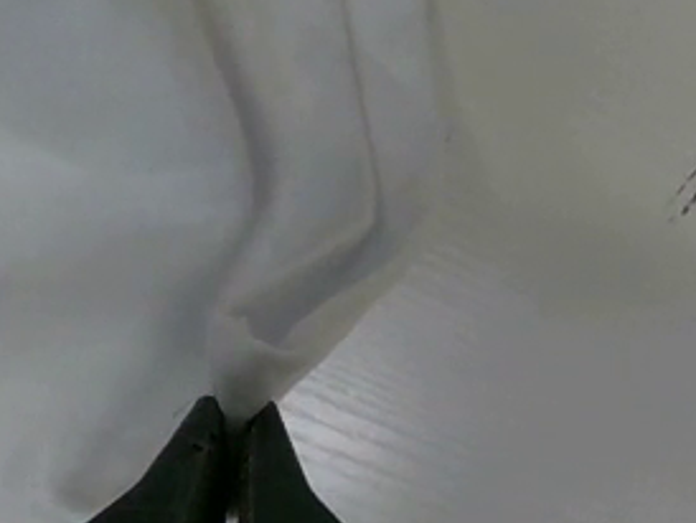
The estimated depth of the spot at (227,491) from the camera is 113 millimetres.
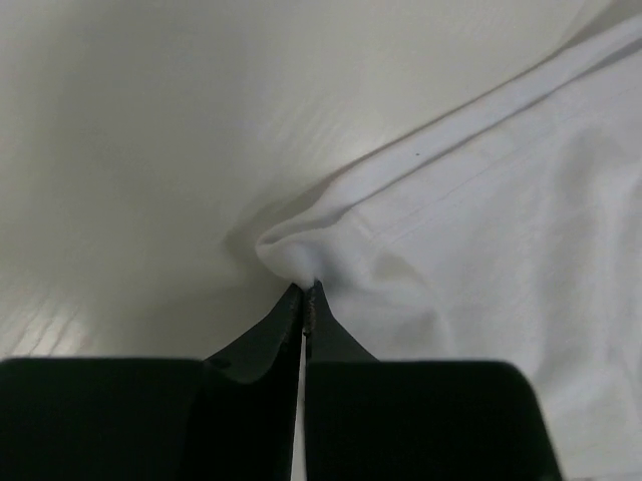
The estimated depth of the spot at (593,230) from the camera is 194 millimetres.
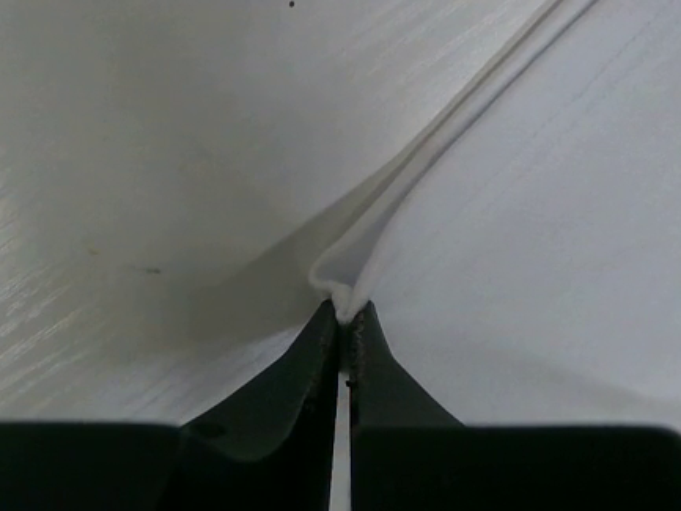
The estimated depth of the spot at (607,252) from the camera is 173 millimetres.
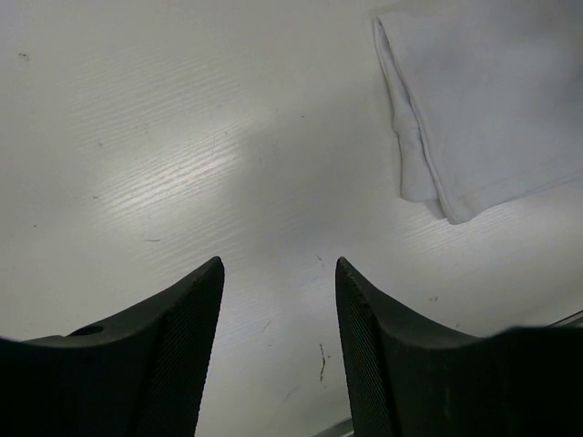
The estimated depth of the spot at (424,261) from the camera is 334 millimetres.
